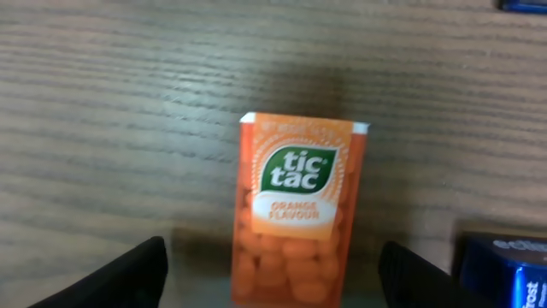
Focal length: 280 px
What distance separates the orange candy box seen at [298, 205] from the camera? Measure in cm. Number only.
7.3

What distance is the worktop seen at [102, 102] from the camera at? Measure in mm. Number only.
96

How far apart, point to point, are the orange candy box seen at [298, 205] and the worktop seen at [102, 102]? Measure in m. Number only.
0.077

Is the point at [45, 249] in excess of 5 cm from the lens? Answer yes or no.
Yes.

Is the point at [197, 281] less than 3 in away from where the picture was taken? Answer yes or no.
No.

